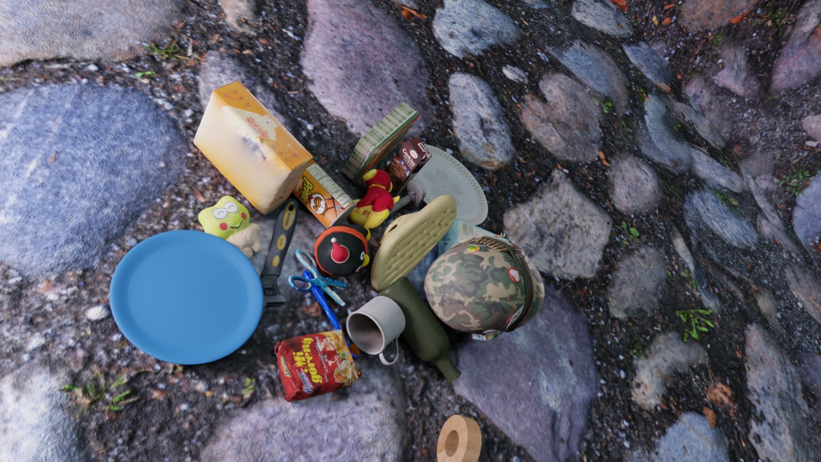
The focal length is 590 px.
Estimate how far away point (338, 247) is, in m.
1.009
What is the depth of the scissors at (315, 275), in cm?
104.4
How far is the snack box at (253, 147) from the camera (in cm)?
105.3
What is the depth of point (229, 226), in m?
0.989
